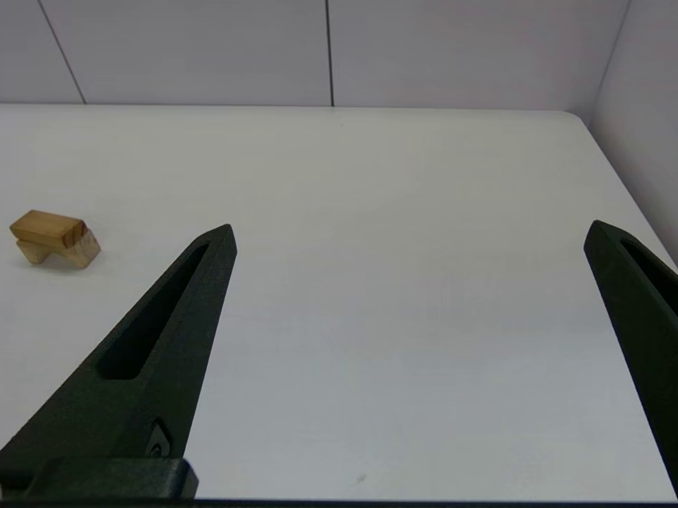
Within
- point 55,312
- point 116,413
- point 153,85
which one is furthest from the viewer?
point 153,85

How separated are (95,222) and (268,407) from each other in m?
0.315

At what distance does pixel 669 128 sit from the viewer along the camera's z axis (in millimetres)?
470

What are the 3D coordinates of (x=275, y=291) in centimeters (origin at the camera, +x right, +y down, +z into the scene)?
(-5.7, 3.4, 41.7)

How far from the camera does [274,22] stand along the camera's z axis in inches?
24.20

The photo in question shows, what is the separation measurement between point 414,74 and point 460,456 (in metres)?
0.524

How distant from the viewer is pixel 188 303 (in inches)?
3.70

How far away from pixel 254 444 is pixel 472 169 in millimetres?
411

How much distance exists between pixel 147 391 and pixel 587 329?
37.6 centimetres

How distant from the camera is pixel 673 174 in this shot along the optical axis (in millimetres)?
460

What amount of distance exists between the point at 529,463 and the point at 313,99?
565 millimetres

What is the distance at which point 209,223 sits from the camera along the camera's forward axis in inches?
19.67

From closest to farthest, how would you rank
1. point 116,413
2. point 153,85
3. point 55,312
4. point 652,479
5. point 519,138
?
point 116,413
point 652,479
point 55,312
point 519,138
point 153,85

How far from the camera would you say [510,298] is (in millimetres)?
397

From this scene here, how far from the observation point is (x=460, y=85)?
0.647m

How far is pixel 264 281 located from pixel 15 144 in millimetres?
476

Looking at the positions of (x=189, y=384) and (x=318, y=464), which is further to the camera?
(x=318, y=464)

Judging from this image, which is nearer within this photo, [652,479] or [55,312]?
[652,479]

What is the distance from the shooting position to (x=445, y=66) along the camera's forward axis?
0.632 metres

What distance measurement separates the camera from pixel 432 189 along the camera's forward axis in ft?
1.747

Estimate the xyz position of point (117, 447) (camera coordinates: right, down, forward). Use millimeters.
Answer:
(-32, 28, 67)

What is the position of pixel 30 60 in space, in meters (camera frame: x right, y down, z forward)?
(-0.447, -0.282, 0.691)

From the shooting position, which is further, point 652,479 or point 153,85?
point 153,85
